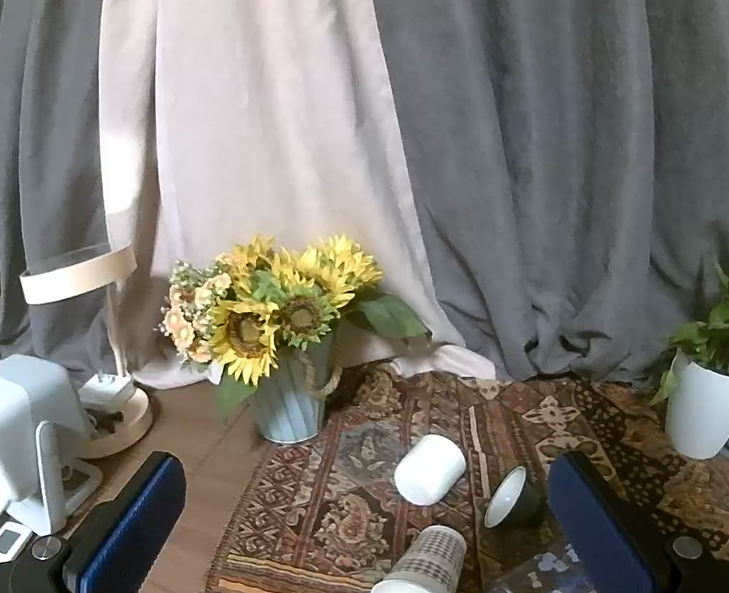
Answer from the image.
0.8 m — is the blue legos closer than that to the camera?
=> I don't see the blue legos anywhere in the frame.
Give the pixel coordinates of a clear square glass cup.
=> I can't see the clear square glass cup here.
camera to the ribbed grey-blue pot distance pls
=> Roughly 0.557 m.
